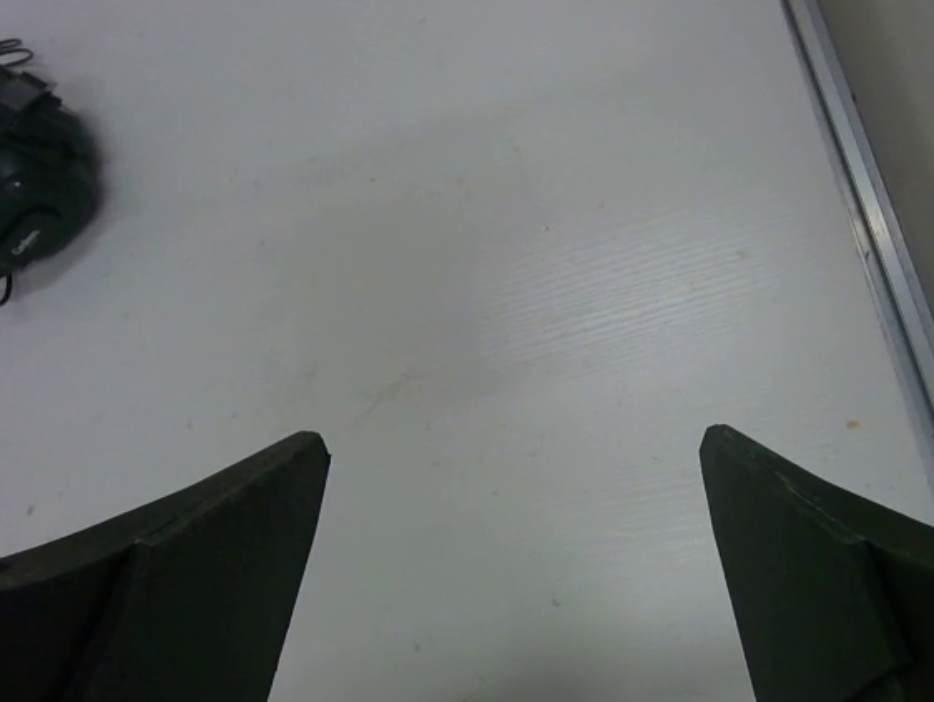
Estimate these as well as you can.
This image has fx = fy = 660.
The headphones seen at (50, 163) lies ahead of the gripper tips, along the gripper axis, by 29 centimeters.
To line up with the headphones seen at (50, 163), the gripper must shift left.
